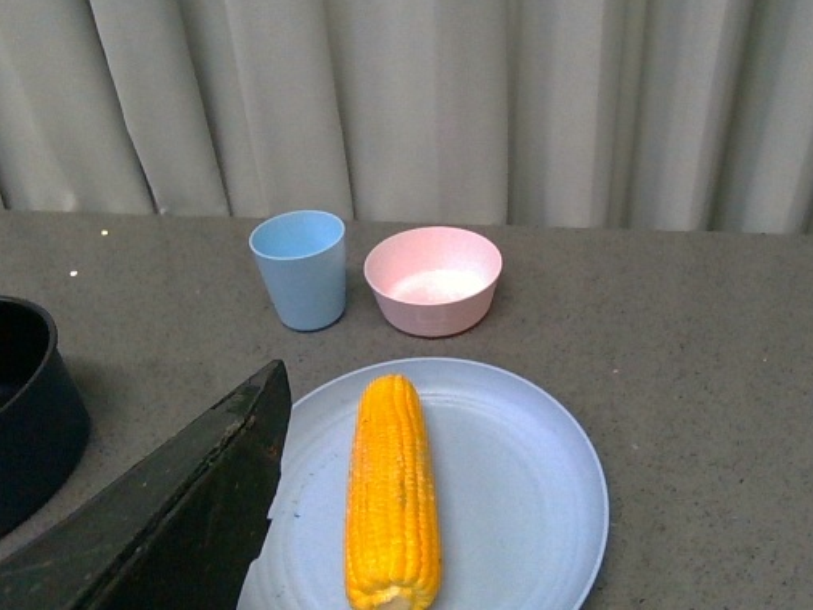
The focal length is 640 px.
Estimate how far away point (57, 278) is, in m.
0.628
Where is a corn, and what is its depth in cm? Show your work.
Location: (392, 536)
Edges: (349, 492), (434, 492)
Size in pixels = 434 - 349 = 85 px
Real size ~ 4.8 cm
Distance = focal length * real size / size in pixels = 640 * 4.8 / 85 = 36.1 cm
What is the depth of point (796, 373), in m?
0.503
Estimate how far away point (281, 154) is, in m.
0.671
